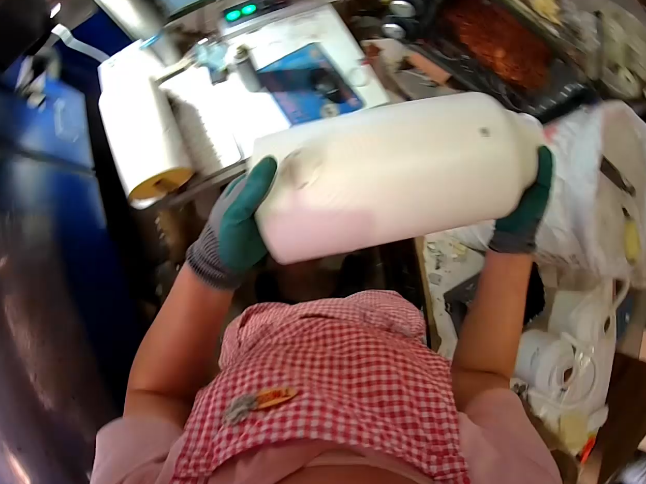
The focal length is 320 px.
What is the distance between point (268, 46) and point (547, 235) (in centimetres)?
89.2

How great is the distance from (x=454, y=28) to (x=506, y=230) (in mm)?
576

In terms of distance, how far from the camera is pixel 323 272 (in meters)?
1.46

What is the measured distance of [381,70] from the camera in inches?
36.67

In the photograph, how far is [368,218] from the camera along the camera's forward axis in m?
0.32

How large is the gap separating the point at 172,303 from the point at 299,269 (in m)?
1.14

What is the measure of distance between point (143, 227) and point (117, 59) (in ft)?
3.11

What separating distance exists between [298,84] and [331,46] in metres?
0.16

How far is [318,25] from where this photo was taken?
32.19 inches

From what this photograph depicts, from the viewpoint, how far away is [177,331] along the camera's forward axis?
32.2 centimetres

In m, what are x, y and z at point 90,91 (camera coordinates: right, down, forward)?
(-0.727, -0.480, 0.726)

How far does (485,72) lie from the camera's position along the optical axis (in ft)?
2.06

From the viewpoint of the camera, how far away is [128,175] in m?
0.59

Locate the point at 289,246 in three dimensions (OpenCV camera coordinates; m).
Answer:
(-0.036, 0.005, 0.341)

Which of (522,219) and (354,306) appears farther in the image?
(354,306)

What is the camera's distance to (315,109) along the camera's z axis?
0.81 m

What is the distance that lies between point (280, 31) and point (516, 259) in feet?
2.91

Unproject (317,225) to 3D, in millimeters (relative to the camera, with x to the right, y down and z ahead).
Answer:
(-6, -17, 322)

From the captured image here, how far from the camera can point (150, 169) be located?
583mm
